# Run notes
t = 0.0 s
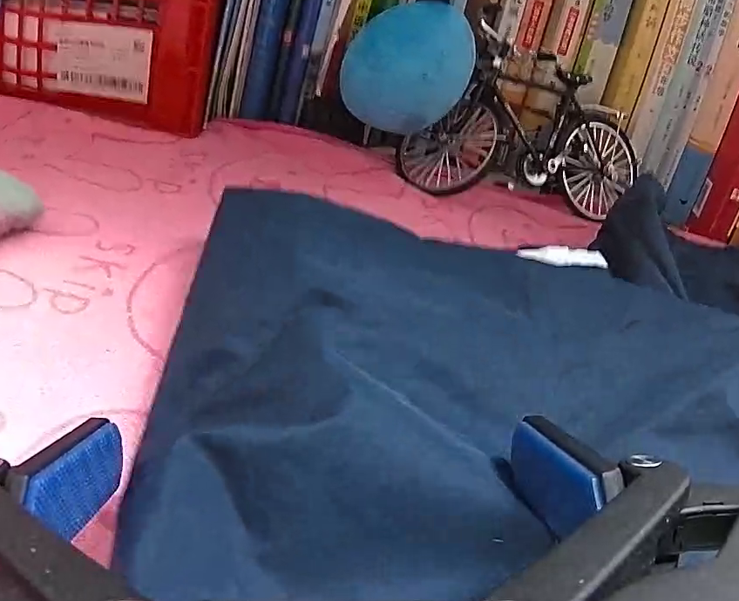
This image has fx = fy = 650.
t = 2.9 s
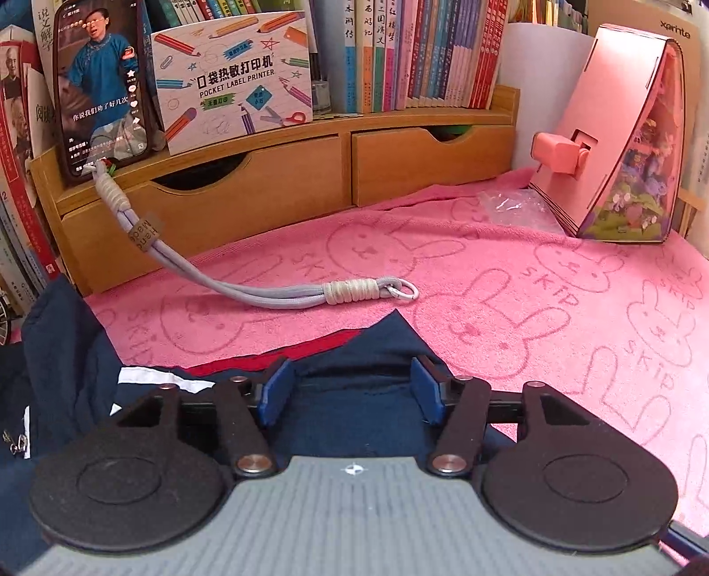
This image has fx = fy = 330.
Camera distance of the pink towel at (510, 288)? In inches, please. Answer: 8.5 inches
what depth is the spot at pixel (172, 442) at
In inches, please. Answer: 2.4 inches
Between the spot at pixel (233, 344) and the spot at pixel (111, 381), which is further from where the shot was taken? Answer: The spot at pixel (233, 344)
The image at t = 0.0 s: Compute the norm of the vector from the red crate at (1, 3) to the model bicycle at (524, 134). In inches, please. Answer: 12.6 inches
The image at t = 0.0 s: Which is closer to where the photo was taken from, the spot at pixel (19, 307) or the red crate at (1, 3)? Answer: The spot at pixel (19, 307)
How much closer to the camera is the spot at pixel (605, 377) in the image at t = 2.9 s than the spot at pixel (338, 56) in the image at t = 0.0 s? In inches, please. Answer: 7.6 inches
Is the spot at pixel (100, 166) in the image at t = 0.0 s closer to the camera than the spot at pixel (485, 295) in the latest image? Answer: Nope
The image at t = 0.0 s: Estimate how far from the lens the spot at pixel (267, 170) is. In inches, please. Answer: 13.1 inches
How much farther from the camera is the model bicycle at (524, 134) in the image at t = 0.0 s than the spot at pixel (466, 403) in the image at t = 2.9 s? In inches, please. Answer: 11.2 inches
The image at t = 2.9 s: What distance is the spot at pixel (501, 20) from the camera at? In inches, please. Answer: 11.3 inches
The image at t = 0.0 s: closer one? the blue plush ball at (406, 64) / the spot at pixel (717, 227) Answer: The blue plush ball at (406, 64)
